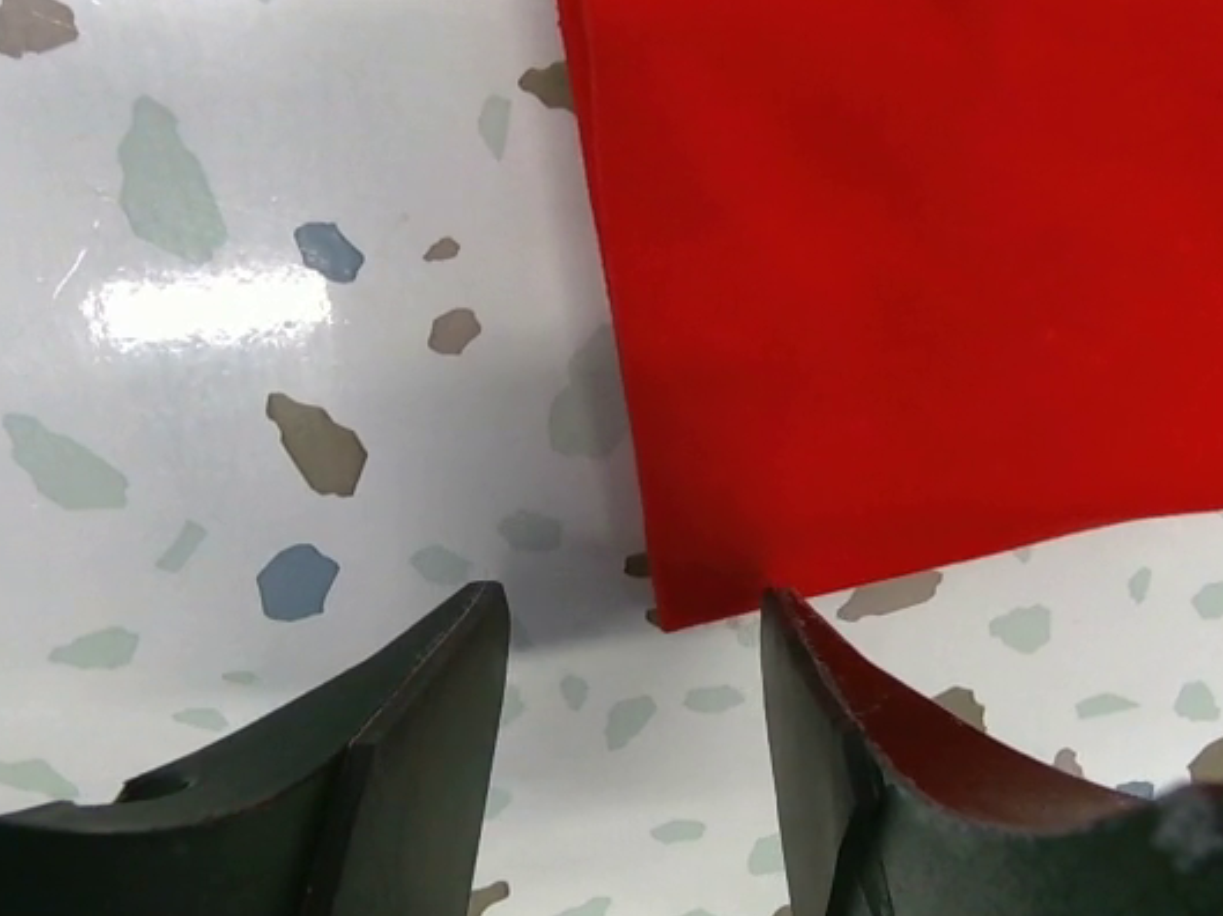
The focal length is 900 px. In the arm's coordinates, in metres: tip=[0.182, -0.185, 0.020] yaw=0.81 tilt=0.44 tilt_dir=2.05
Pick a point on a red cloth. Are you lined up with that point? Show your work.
Red cloth: at (1002, 195)
Where the gripper would land: (622, 565)
Gap right in the picture: about 0.059 m
Gap up in the picture: about 0.064 m
Picture right, in the arm's axes = (cos(yaw), sin(yaw)) = (cos(0.81), sin(0.81)) = (0.689, 0.724)
Picture up, in the arm's axes = (-sin(yaw), cos(yaw)) = (-0.724, 0.689)
Move = gap right * picture right + gap up * picture up = 0.059 * (0.689, 0.724) + 0.064 * (-0.724, 0.689) = (-0.006, 0.087) m
Goal = tip + move = (0.182, -0.185) + (-0.006, 0.087) = (0.176, -0.098) m
Length of the move = sqrt((-0.006)^2 + 0.087^2) = 0.087 m
Lined up (within 0.02 m)? 0.087 >= 0.02, so no
